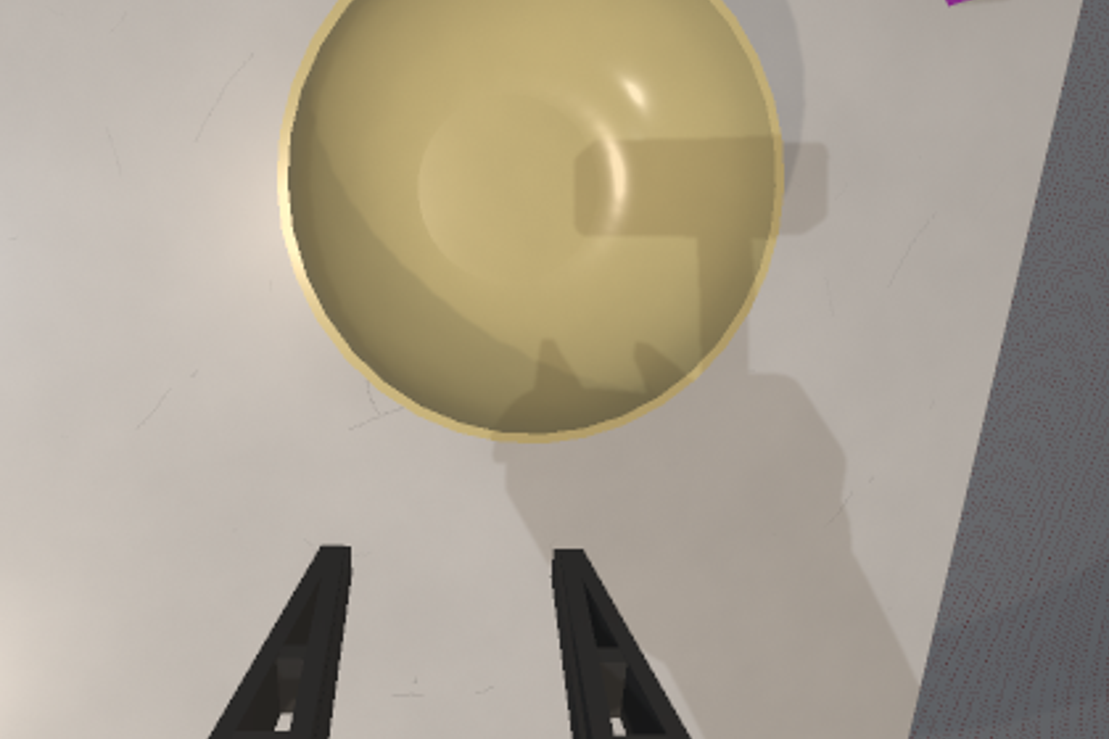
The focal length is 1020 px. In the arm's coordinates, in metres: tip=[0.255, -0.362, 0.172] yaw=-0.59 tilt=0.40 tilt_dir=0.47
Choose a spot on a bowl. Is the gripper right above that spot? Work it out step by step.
Bowl: at (529, 175)
Going straight down, the gripper lands at: (313, 353)
Gap right in the image ≈ 0.071 m
Gap up in the image ≈ 0.059 m
Image right, in the arm's axes = (cos(yaw), sin(yaw)) = (cos(-0.59), sin(-0.59)) = (0.831, -0.556)
Image up, in the arm's axes = (-sin(yaw), cos(yaw)) = (0.556, 0.831)
Move = gap right * image right + gap up * image up = 0.071 * (0.831, -0.556) + 0.059 * (0.556, 0.831) = (0.092, 0.010) m
New position = tip + move = (0.255, -0.362) + (0.092, 0.010) = (0.347, -0.352) m
Length of the move = sqrt(0.092^2 + 0.010^2) = 0.093 m
Lined up (within 0.02 m)? 0.093 >= 0.02, so no
